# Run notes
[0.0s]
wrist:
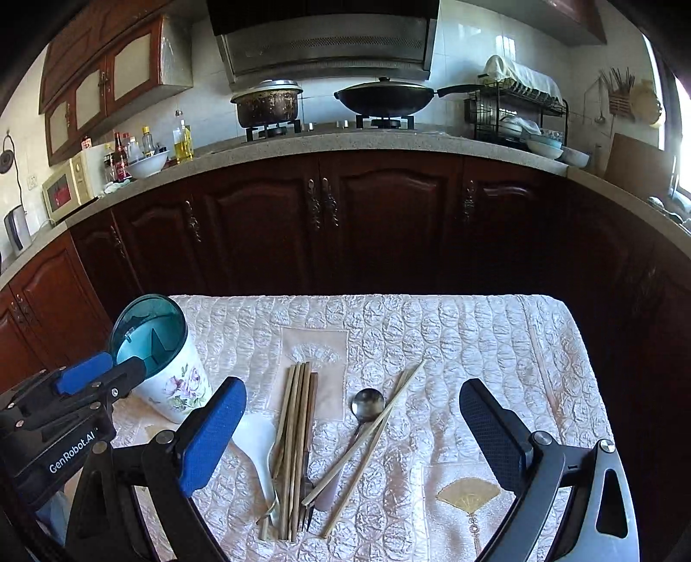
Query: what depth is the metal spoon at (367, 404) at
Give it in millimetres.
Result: 300 millimeters
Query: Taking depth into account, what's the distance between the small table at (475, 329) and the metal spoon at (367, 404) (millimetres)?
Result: 193 millimeters
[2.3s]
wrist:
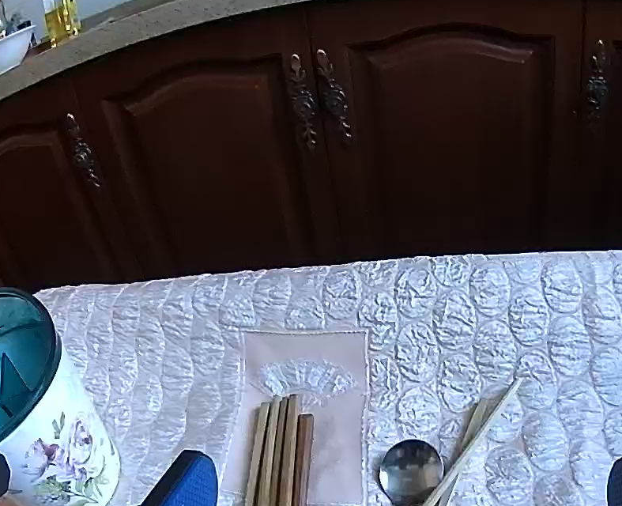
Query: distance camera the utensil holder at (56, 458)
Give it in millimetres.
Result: 261 millimeters
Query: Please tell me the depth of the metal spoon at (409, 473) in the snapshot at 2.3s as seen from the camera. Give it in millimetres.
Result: 264 millimeters
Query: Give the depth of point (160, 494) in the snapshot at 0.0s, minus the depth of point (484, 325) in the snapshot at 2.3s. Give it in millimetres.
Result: -292 millimeters
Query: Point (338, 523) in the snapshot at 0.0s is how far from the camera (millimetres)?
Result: 200 millimeters
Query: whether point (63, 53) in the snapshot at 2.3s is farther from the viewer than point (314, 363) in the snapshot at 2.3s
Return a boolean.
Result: true
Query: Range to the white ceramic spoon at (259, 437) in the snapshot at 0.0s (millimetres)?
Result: 281 millimeters
